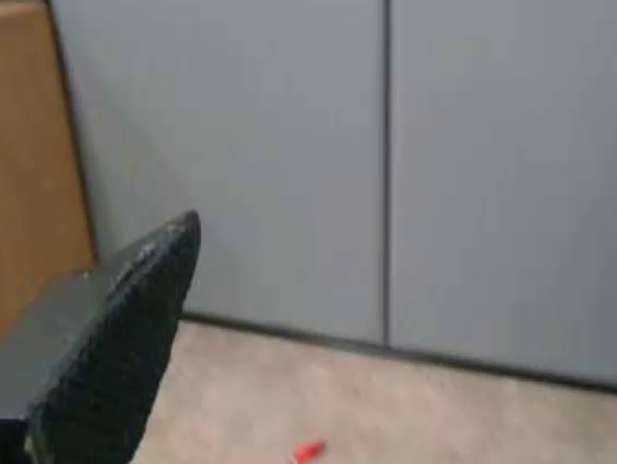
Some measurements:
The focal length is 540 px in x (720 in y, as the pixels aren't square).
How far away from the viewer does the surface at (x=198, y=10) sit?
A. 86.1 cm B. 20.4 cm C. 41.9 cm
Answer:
A
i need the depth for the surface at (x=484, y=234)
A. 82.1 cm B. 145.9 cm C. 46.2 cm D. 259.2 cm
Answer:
A
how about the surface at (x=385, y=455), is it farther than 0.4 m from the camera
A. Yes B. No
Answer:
A
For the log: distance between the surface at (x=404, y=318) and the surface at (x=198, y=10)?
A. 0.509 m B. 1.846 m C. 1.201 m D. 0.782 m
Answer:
A
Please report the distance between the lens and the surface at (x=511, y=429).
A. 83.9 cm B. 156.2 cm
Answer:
A
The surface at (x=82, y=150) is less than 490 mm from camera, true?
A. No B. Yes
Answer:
A
